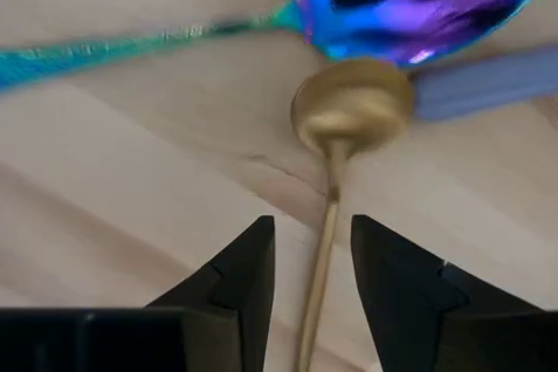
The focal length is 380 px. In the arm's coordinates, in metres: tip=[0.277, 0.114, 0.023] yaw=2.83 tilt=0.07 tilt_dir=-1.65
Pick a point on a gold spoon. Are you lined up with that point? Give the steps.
Gold spoon: at (338, 151)
Going straight down, the gripper lands at: (312, 187)
Error right in the image ≈ 0.008 m
Error up in the image ≈ 0.016 m
Image right, in the arm's axes = (cos(yaw), sin(yaw)) = (cos(2.83), sin(2.83)) = (-0.952, 0.307)
Image up, in the arm's axes = (-sin(yaw), cos(yaw)) = (-0.307, -0.952)
Move = error right × image right + error up × image up = 0.008 × (-0.952, 0.307) + 0.016 × (-0.307, -0.952) = (-0.013, -0.013) m
New position = tip + move = (0.277, 0.114) + (-0.013, -0.013) = (0.264, 0.101) m
Length of the move = √((-0.013)² + (-0.013)²) = 0.018 m
Lined up (within 0.02 m)? 0.018 < 0.02, so yes
